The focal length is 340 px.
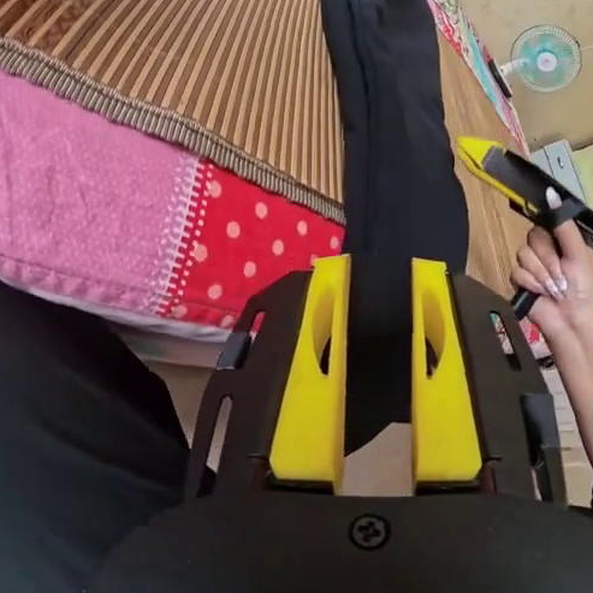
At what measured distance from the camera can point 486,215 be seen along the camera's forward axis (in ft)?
1.746

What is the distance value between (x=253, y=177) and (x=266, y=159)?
0.016 m

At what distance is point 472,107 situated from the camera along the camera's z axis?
699mm

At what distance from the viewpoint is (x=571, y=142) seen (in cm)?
193.4

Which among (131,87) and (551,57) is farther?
(551,57)

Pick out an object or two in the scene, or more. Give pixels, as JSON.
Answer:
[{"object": "pants", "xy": [392, 136]}]

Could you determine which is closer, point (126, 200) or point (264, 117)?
point (126, 200)

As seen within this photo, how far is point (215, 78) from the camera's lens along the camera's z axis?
0.182 meters

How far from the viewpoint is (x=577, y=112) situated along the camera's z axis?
1649 millimetres

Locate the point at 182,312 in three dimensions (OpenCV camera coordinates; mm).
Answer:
(-63, 9, 186)

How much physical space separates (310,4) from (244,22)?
12.5cm

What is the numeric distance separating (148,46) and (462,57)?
1.105 metres

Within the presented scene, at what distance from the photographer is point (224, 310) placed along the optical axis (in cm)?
19.9

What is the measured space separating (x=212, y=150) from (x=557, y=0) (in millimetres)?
2149

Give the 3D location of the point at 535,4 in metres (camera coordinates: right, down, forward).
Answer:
(1.147, -1.557, 1.042)

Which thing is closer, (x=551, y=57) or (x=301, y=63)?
(x=301, y=63)

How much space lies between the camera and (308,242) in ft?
0.726

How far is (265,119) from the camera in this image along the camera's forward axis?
202mm
